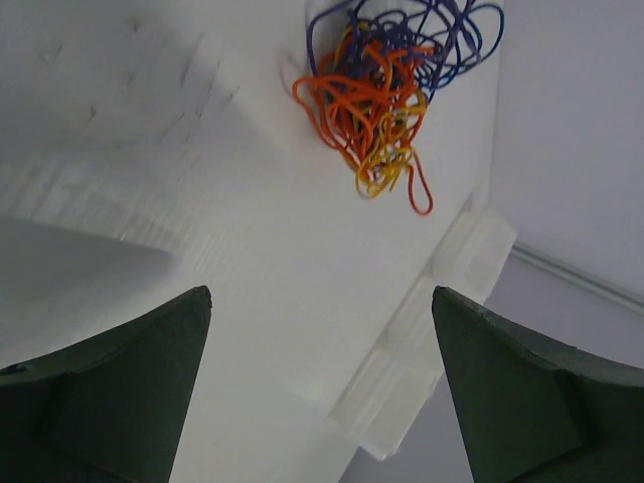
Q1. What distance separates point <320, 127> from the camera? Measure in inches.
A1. I'd say 7.5 inches.

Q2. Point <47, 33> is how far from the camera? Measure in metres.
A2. Maybe 0.089 metres.

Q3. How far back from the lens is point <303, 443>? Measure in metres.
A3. I'd say 0.452 metres.

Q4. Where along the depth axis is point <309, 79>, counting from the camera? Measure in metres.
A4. Its depth is about 0.163 metres.

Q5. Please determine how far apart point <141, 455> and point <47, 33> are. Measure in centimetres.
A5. About 10.0 centimetres, straight-line.

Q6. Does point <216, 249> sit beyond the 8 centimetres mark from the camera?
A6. Yes.

